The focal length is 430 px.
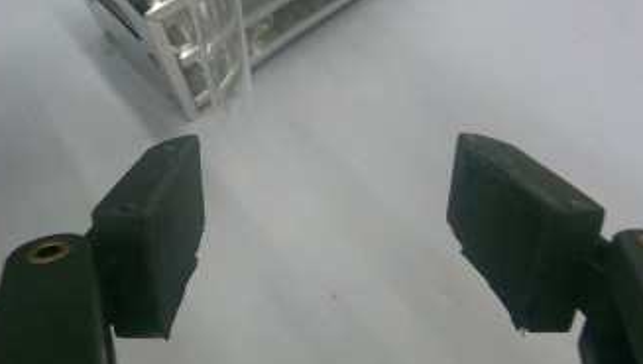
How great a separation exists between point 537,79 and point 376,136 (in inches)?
3.84

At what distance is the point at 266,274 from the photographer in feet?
0.619

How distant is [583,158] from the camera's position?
0.215 metres

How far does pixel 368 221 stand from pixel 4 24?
277 mm

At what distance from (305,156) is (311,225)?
0.125 ft

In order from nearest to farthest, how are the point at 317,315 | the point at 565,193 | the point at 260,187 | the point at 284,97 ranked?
1. the point at 565,193
2. the point at 317,315
3. the point at 260,187
4. the point at 284,97

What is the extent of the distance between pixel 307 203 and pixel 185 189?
119 mm

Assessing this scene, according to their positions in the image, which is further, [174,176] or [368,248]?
[368,248]

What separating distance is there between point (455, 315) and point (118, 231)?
0.149 metres

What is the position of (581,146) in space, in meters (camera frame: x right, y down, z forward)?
(0.129, -0.018, 0.219)

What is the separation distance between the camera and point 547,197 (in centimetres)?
7.5

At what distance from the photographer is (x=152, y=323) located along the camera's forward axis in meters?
0.073

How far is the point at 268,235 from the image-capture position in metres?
0.198

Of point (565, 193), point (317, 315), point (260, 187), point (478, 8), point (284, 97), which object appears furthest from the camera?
point (478, 8)

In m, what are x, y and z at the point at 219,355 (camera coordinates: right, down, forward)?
(-0.042, 0.070, 0.173)

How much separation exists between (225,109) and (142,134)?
4.7cm

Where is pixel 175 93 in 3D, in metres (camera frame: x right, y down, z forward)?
(-0.074, -0.045, 0.213)

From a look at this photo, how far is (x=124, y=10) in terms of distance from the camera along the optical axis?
0.608 feet

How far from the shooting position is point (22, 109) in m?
0.237

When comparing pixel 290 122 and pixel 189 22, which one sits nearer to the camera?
pixel 189 22

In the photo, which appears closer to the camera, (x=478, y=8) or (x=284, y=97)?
(x=284, y=97)

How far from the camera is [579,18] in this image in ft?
0.863

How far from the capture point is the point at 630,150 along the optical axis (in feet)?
0.712
